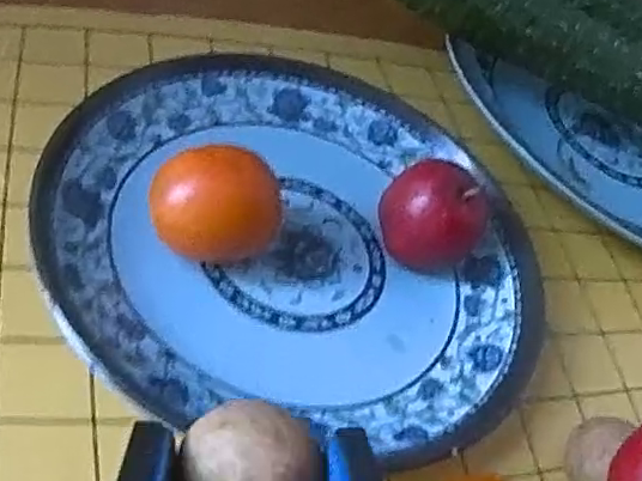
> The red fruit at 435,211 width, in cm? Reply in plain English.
To fit around the red fruit at 435,211, the fingers should spread 3.3 cm.
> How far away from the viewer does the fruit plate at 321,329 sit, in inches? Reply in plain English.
From the lens, the fruit plate at 321,329 is about 7.7 in away.
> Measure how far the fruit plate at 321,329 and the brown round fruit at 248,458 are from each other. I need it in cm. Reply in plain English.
The brown round fruit at 248,458 lies at a distance from the fruit plate at 321,329 of about 8.7 cm.
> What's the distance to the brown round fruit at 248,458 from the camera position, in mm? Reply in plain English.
The brown round fruit at 248,458 appears at a camera distance of 111 mm.
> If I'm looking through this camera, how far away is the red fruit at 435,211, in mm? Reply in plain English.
The depth of the red fruit at 435,211 is 198 mm.
